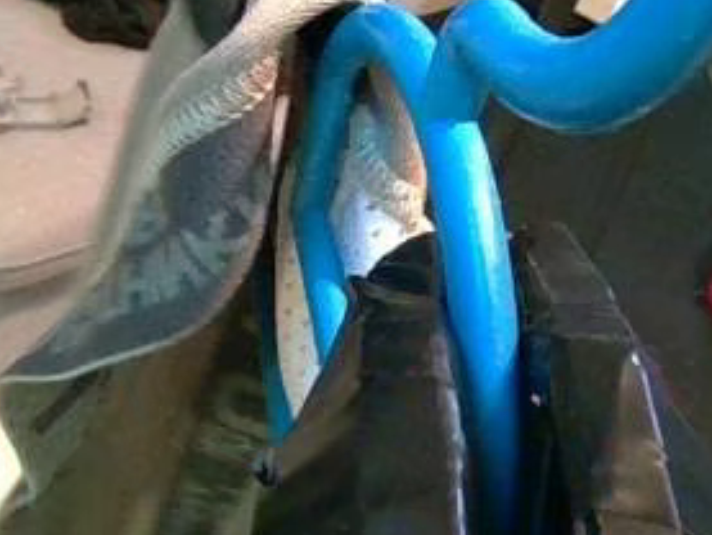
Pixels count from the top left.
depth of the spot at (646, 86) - 7 centimeters
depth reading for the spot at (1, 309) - 87 centimeters
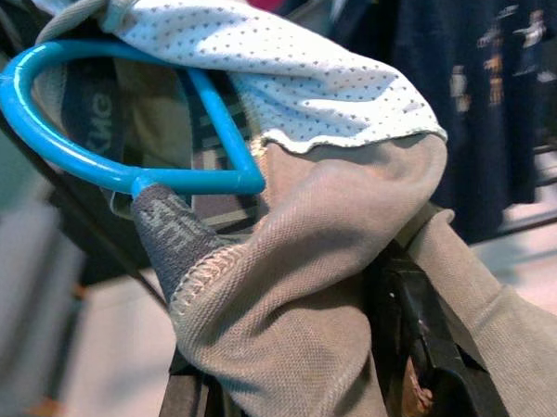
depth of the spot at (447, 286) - 9 centimeters
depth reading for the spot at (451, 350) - 6 centimeters
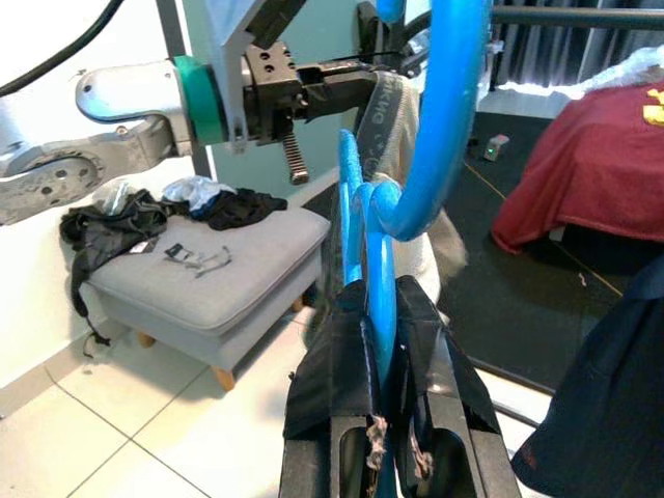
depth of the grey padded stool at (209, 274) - 93 centimeters
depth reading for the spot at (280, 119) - 25 centimeters
